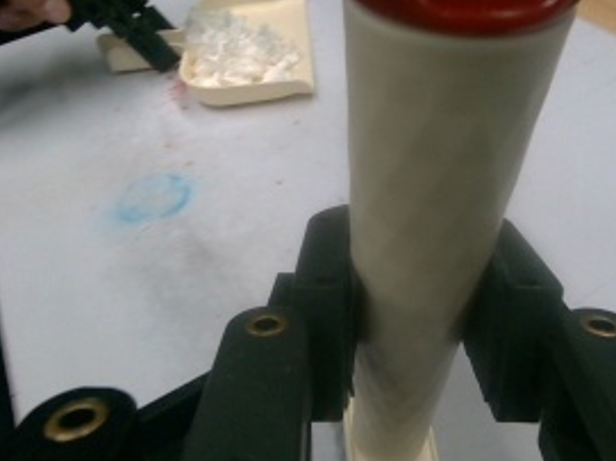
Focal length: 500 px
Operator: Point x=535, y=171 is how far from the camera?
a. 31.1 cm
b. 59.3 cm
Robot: a
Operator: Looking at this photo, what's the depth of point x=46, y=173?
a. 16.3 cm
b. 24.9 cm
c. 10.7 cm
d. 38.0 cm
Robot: d
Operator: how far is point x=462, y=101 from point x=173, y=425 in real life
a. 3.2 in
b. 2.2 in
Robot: b
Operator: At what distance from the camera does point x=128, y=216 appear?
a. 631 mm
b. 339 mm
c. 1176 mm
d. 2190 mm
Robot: b
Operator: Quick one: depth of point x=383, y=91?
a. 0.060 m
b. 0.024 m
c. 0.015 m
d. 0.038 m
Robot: a
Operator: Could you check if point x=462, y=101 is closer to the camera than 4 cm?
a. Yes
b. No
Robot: b
